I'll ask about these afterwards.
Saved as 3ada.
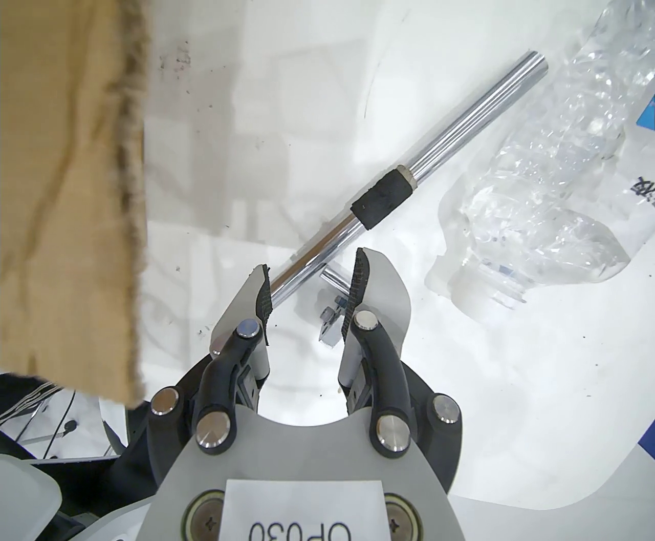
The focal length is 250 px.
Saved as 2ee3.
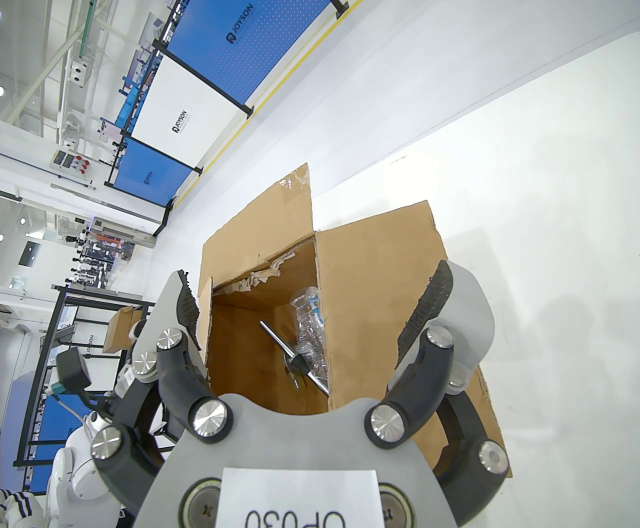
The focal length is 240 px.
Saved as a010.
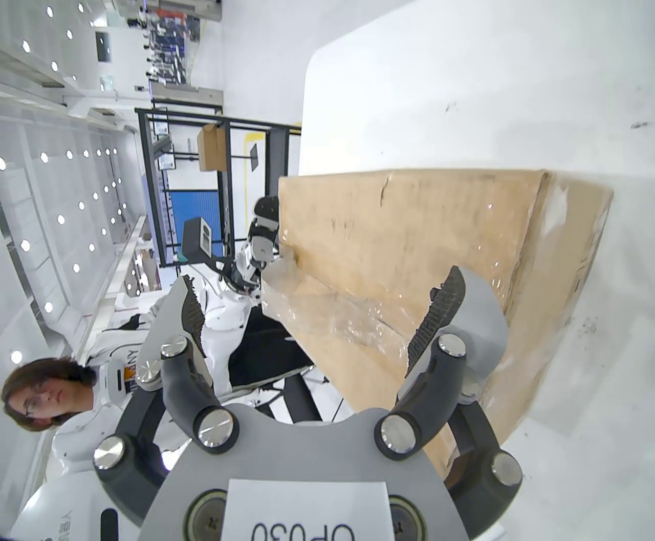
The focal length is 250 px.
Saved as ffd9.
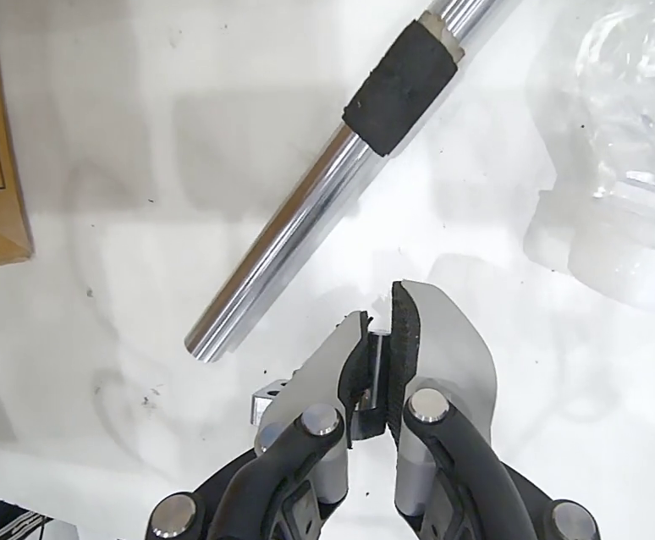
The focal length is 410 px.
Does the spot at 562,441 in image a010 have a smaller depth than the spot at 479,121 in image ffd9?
No.
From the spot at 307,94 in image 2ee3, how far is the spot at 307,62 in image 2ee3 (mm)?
495
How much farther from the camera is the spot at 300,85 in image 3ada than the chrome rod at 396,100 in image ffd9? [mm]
29
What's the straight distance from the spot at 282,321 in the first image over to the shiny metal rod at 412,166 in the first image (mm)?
139
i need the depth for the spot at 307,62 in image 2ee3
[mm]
2231
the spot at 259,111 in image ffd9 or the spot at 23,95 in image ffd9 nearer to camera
spot at 259,111 in image ffd9
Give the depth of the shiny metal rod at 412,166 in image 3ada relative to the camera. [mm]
137
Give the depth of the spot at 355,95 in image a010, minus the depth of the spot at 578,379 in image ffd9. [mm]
279
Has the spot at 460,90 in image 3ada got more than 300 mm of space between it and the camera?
No.
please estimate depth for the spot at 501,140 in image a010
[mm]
232
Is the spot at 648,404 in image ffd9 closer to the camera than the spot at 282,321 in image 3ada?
Yes.
